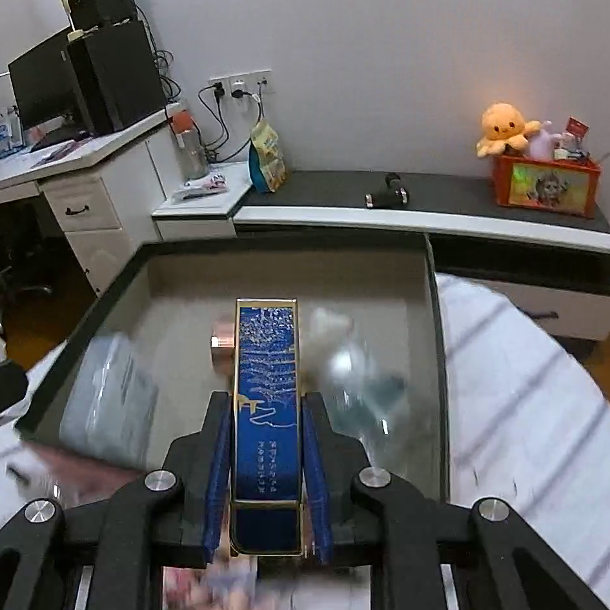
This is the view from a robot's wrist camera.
**How wide is the glossy blue box, so I know how far to open the claw? Answer in a sentence.**
The breadth of the glossy blue box is about 1.7 centimeters.

**Compute the depth of the glossy blue box in camera coordinates. Answer in a sentence.**
The camera's distance to the glossy blue box comes out to 10.2 centimeters.

